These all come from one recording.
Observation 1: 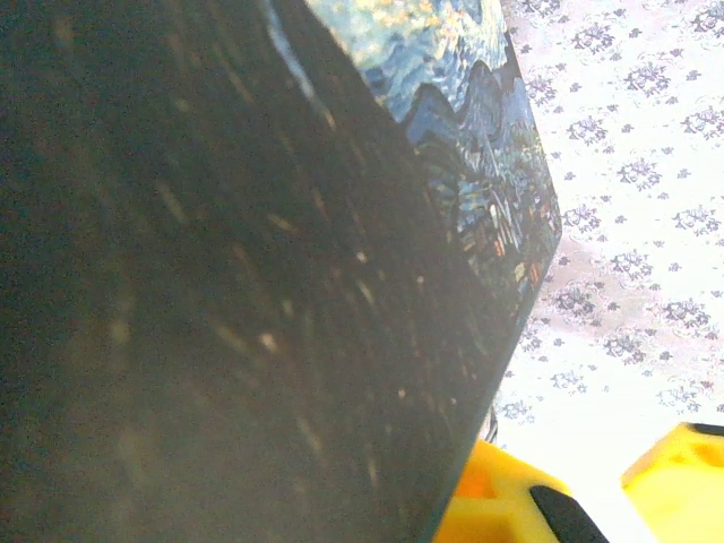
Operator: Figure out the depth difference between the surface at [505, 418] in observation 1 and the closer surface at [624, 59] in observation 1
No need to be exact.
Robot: approximately 11 centimetres
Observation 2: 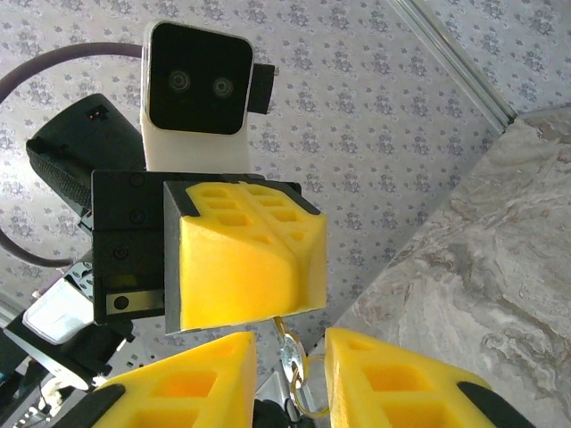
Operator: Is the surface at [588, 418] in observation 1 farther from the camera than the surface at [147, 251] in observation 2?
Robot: yes
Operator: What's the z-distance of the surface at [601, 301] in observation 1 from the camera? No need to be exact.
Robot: approximately 60 centimetres
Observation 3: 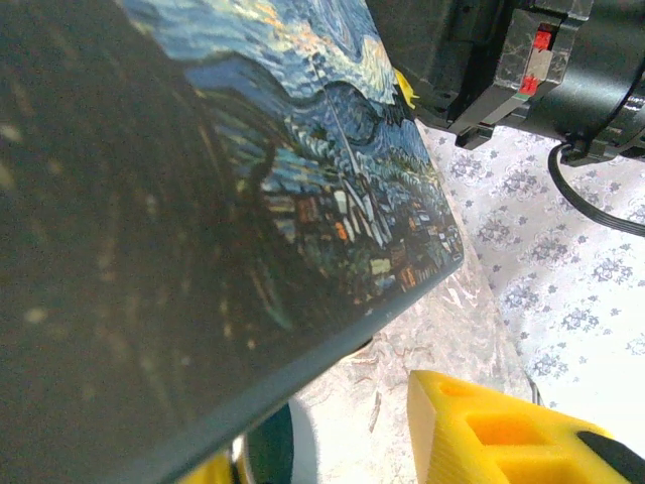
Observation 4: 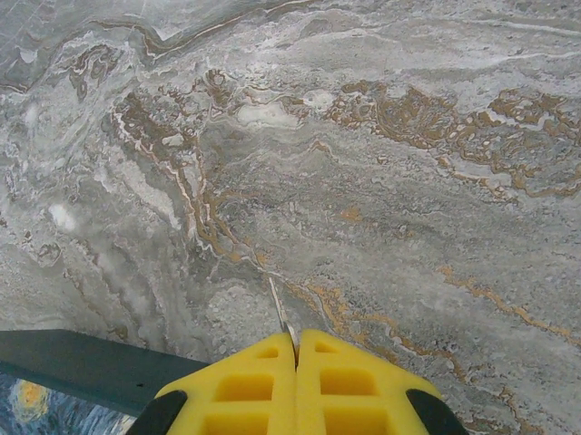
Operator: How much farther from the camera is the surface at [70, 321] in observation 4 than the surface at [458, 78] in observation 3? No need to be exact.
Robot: 6 centimetres
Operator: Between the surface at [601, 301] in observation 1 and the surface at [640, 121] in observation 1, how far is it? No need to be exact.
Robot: approximately 24 centimetres
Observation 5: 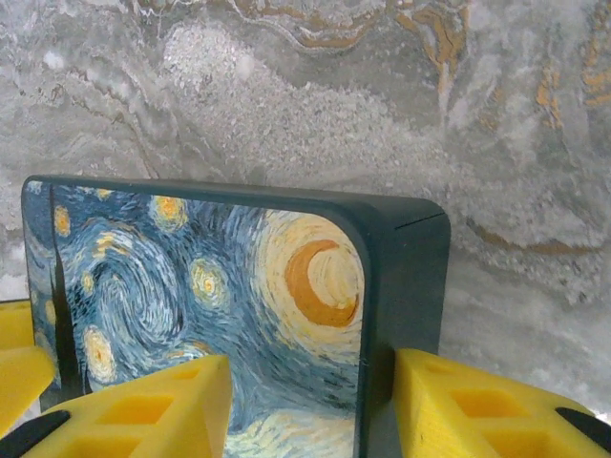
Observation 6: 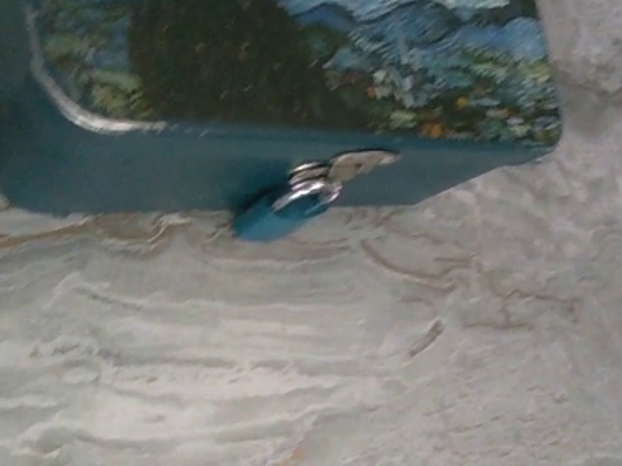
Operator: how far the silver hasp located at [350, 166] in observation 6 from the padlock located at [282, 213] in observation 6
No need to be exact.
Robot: approximately 3 centimetres
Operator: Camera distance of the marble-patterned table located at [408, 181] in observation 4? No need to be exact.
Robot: approximately 16 centimetres
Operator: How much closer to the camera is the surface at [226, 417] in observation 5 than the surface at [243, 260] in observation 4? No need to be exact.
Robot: 9 centimetres
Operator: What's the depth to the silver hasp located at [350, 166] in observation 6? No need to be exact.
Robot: approximately 19 centimetres
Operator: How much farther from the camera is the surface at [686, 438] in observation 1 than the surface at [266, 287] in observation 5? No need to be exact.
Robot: 5 centimetres
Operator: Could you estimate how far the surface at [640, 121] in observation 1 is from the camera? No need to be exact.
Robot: approximately 56 centimetres
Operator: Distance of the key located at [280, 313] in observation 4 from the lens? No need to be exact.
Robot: approximately 16 centimetres
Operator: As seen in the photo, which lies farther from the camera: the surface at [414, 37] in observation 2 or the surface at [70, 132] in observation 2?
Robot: the surface at [414, 37] in observation 2
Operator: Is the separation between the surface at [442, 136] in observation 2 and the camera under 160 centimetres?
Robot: yes
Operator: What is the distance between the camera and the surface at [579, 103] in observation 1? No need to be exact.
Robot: approximately 59 centimetres
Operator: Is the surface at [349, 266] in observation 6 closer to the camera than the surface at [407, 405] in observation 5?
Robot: no
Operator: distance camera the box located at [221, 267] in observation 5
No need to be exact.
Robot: approximately 10 centimetres
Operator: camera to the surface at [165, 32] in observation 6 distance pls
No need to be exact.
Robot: approximately 15 centimetres
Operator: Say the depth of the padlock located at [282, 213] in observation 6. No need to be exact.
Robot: approximately 22 centimetres
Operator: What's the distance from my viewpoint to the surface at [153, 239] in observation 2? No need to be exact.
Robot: approximately 15 centimetres
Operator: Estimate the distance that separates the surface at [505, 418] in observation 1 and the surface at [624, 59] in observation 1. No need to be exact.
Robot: approximately 52 centimetres
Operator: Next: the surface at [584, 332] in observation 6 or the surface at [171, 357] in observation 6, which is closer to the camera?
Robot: the surface at [171, 357] in observation 6
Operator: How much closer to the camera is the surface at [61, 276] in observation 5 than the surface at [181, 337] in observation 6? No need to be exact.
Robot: 6 centimetres
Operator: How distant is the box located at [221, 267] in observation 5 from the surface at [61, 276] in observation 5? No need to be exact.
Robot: approximately 9 centimetres
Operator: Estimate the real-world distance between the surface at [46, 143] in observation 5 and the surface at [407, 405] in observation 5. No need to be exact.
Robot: approximately 35 centimetres
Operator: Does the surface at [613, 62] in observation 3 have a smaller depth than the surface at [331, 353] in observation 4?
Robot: no
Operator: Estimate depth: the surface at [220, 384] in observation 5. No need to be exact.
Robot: approximately 9 centimetres
